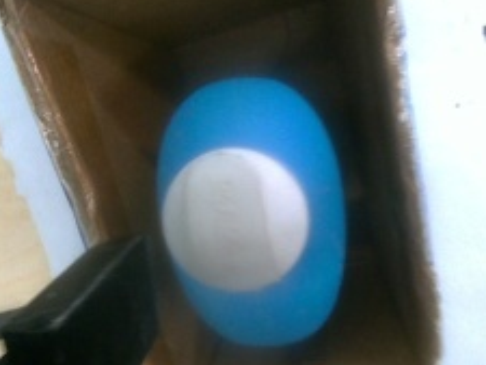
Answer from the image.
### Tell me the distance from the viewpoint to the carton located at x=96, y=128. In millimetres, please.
150 millimetres

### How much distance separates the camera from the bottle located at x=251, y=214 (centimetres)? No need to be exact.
10 centimetres

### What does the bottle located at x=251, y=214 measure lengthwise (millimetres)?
77 millimetres

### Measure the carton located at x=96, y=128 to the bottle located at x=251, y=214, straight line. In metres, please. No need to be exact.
0.08 metres

